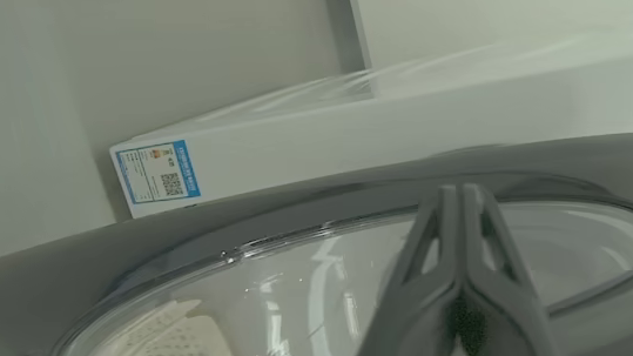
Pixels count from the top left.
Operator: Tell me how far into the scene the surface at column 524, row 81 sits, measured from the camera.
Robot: 45.9 cm
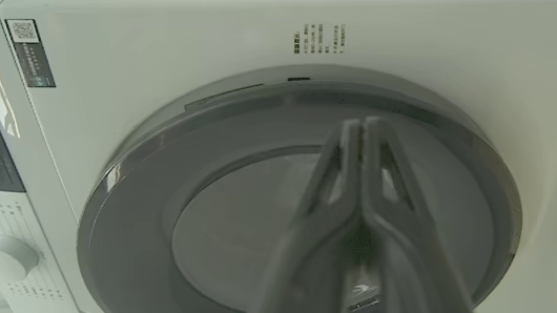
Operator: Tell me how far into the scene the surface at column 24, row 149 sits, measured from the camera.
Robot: 50.7 cm
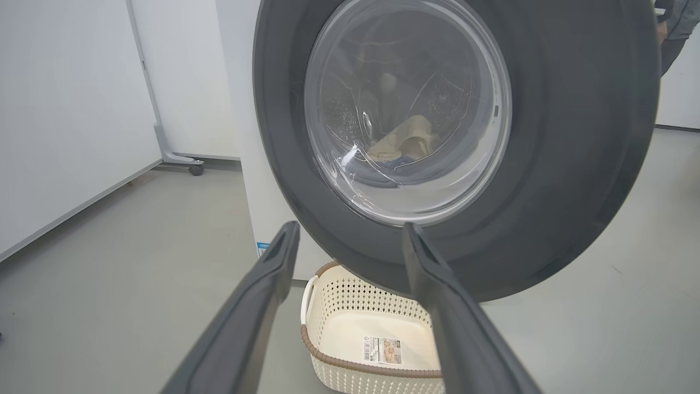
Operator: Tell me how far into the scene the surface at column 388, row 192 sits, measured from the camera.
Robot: 53.2 cm
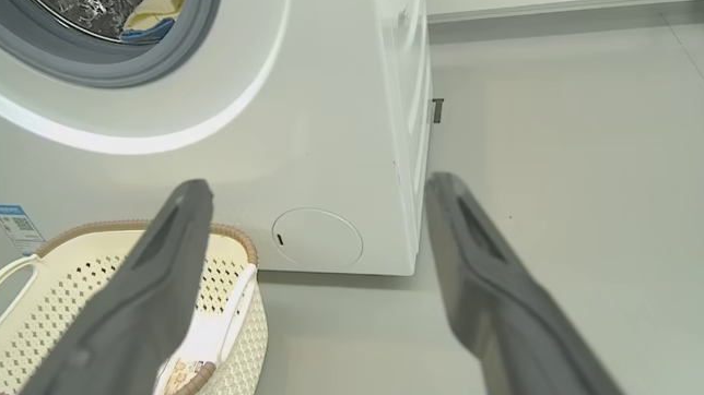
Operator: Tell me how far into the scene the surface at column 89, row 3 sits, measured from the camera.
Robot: 63.7 cm
